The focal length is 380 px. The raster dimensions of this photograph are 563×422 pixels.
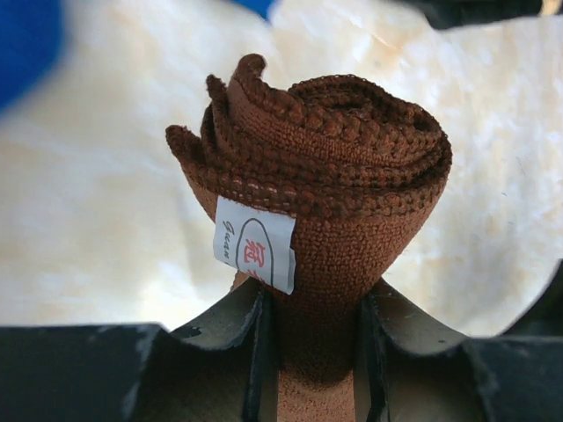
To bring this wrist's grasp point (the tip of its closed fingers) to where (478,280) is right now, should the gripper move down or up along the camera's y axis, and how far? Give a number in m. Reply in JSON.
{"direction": "down", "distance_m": 0.052}

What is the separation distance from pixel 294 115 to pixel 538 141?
0.42m

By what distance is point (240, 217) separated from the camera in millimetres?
95

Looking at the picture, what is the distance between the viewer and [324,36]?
28.4cm

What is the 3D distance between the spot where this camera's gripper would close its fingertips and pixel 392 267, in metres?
0.20

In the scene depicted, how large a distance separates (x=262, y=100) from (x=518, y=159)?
0.39 m

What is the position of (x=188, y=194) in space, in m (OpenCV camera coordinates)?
(-0.060, -0.011, 0.256)

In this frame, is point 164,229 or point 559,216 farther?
point 559,216

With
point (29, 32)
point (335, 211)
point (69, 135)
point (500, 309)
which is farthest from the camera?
point (500, 309)

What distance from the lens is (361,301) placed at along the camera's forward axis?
9.9cm

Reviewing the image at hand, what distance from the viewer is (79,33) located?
226 millimetres

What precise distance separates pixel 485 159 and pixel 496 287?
138 millimetres

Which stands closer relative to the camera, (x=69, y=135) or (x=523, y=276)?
(x=69, y=135)

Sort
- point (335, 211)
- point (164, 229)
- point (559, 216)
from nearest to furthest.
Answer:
point (335, 211)
point (164, 229)
point (559, 216)

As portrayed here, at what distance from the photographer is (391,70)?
1.015 ft

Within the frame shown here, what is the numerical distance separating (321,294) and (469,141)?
314 mm

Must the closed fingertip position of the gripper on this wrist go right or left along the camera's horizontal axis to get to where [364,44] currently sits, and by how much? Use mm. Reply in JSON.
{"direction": "right", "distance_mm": 52}

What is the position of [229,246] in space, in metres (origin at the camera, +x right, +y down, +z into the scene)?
(-0.013, 0.009, 0.100)

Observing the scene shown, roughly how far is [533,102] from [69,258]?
44.6 centimetres

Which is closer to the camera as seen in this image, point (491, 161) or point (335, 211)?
point (335, 211)

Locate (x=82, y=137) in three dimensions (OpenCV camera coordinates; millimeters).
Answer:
(-115, -43, 231)

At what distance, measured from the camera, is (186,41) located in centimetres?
24.8

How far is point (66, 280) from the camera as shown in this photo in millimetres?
233

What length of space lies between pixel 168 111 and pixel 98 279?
0.11 m

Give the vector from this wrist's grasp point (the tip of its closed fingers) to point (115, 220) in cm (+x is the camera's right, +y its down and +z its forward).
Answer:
(-11.4, -1.4, 9.2)

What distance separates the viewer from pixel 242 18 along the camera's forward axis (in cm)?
26.0

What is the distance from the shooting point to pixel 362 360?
9.2 cm
